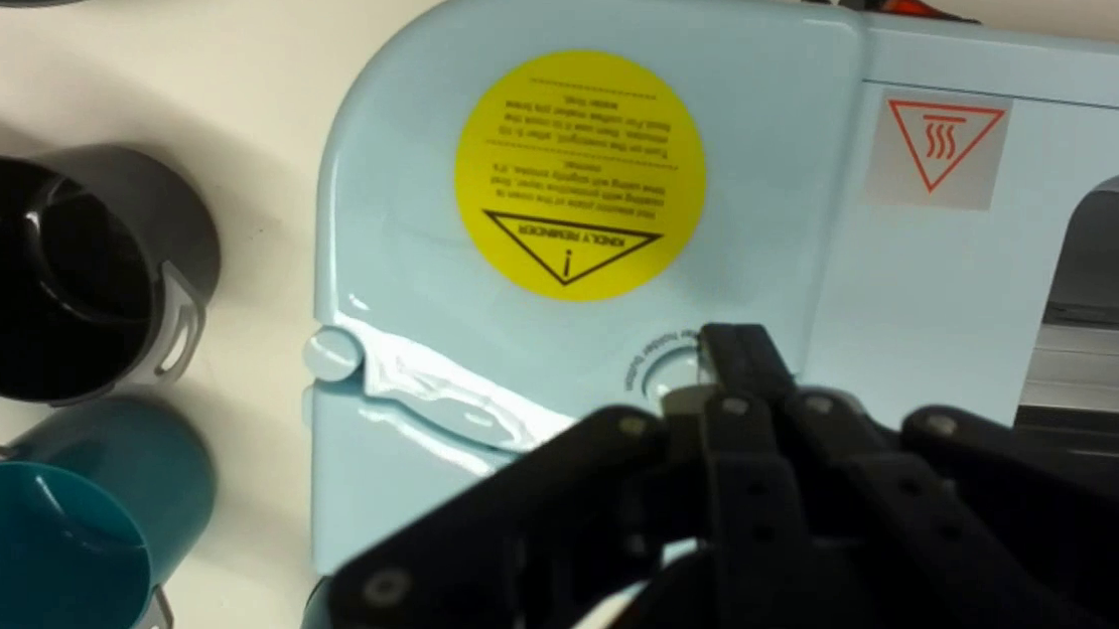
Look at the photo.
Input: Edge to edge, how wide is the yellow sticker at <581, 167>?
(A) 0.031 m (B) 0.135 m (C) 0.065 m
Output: C
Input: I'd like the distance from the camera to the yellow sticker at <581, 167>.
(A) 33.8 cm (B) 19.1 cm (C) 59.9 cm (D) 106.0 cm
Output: B
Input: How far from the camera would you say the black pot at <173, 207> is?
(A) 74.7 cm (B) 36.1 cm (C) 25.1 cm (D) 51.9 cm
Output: B
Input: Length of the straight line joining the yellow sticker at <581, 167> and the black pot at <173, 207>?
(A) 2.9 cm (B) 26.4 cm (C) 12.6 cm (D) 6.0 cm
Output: B
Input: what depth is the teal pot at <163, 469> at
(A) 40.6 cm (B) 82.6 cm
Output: A
